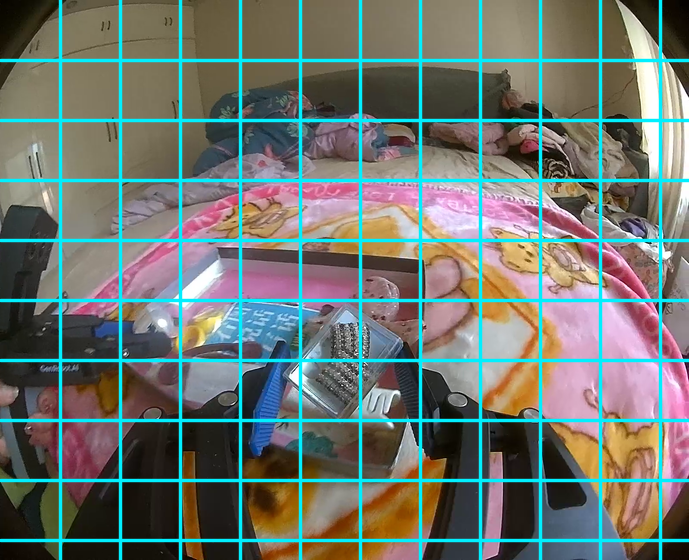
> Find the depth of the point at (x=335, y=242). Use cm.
42.4
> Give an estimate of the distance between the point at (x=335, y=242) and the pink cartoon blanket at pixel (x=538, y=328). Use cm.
32.1
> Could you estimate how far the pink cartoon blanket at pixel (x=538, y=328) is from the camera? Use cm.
23.0
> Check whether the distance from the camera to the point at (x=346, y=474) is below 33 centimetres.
yes
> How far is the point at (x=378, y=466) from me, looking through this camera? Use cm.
11.9
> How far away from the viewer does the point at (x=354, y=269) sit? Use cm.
32.4
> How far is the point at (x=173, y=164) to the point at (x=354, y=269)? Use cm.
271.5
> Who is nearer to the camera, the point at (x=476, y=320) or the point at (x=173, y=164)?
point at (x=476, y=320)
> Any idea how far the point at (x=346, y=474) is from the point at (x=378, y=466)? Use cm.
4.0
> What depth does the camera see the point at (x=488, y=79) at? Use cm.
123.7
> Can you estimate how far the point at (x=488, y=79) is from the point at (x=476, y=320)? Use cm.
199.6
